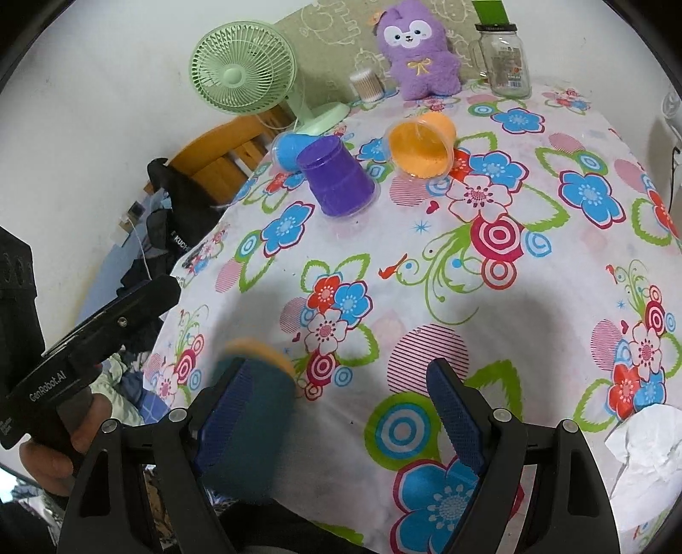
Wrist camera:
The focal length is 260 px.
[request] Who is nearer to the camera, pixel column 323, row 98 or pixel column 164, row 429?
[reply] Pixel column 164, row 429 is the nearer one.
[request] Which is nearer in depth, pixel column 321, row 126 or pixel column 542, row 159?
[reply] Pixel column 542, row 159, it seems.
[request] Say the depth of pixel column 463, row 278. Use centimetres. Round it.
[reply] Approximately 19 centimeters.
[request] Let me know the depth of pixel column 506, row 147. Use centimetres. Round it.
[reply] It's 23 centimeters away.
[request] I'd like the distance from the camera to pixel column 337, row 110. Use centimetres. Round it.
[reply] 48 centimeters.
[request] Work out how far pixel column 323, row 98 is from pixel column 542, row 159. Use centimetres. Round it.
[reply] They're about 55 centimeters apart.
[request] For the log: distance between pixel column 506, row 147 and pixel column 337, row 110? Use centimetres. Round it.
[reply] Approximately 39 centimeters.
